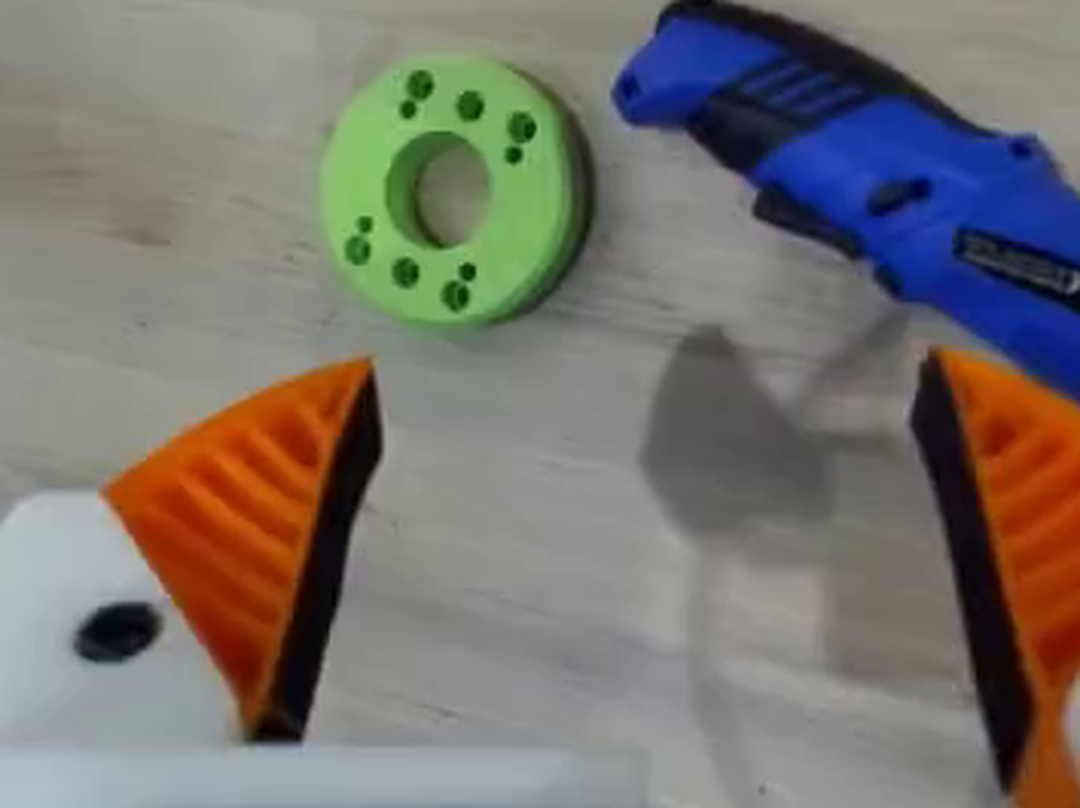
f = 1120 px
teleop here, will the green disc at (443,102) fit between the pads at 4cm open?
Answer:
No.
When you look at this photo, can you tell me which of the two, the blue pen-shaped electric screwdriver at (932,196) or the green disc at (443,102), is positioned farther away from the camera that took it? Reply in plain English.
Answer:
Comparing the blue pen-shaped electric screwdriver at (932,196) with the green disc at (443,102), the object at greater depth is the green disc.
